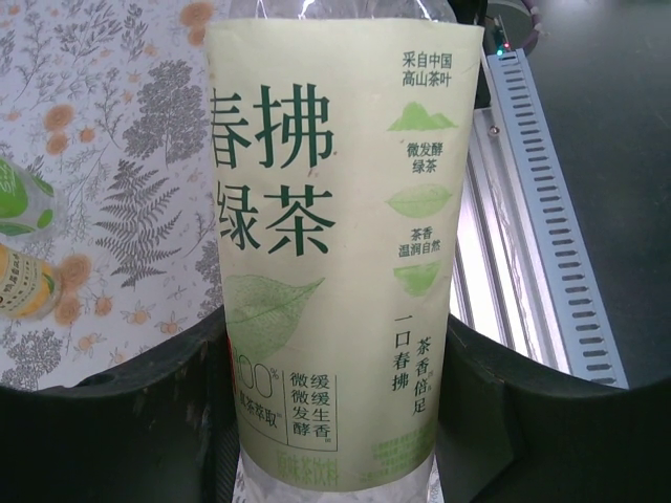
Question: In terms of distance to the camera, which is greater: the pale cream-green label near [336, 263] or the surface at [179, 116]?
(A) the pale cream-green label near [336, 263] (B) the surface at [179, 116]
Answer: (B)

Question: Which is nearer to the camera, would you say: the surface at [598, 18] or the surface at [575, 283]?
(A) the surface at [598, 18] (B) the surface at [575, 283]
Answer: (B)

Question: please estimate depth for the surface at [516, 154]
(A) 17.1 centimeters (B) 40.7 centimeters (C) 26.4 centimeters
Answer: (B)

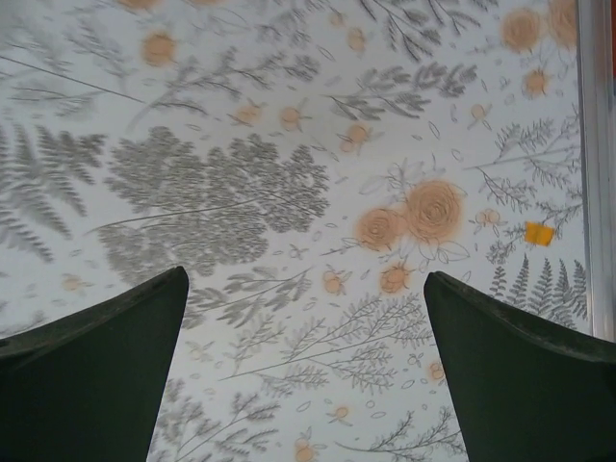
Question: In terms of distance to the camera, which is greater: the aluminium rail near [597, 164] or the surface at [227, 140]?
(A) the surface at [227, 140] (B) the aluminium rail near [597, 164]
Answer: (B)

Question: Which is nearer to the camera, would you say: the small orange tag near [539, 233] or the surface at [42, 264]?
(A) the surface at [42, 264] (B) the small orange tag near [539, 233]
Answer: (A)

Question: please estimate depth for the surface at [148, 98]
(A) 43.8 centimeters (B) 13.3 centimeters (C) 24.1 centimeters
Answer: (C)

